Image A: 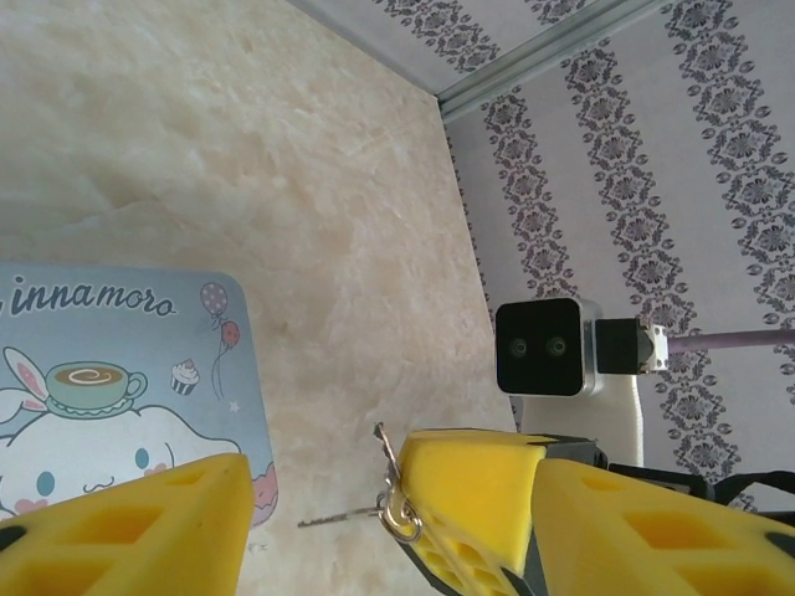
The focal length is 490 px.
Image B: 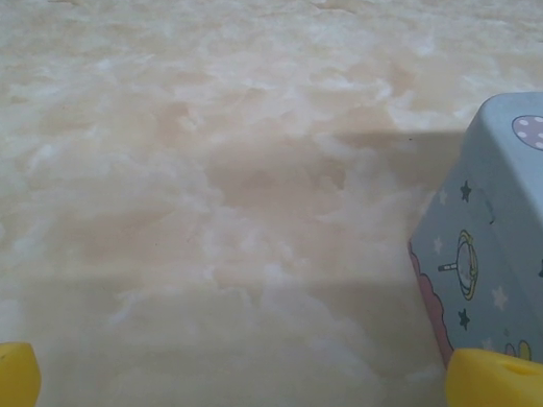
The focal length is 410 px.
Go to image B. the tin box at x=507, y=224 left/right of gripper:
Right.
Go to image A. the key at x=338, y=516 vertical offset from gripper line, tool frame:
Down 24 centimeters.
